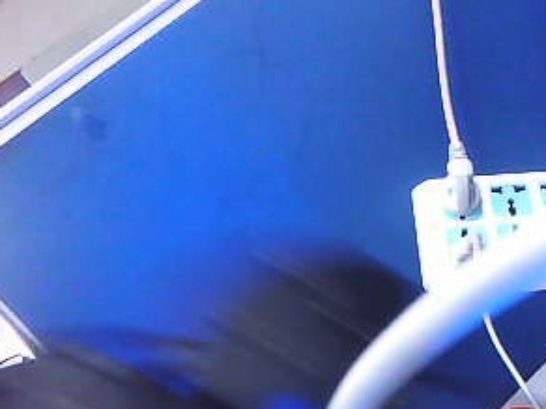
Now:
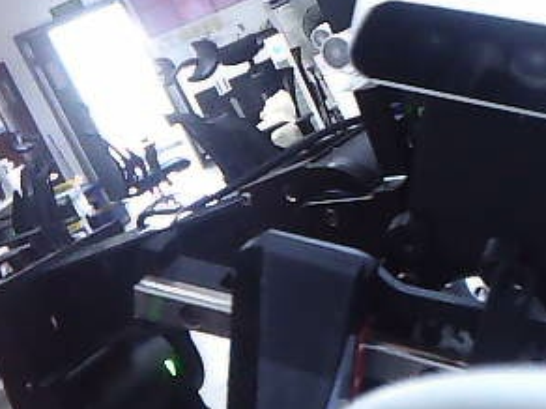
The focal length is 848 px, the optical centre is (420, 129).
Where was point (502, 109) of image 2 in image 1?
moved
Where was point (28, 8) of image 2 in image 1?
out of view
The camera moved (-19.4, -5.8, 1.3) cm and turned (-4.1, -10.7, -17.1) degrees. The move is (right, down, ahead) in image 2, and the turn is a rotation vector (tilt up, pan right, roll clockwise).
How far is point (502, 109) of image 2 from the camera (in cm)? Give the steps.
Match in image 1: it moved, so can't triangulate
Estimated depth ≈ 18.3 cm
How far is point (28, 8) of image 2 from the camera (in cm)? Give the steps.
Match in image 1: out of view, so can't triangulate
Estimated depth ≈ 661.3 cm
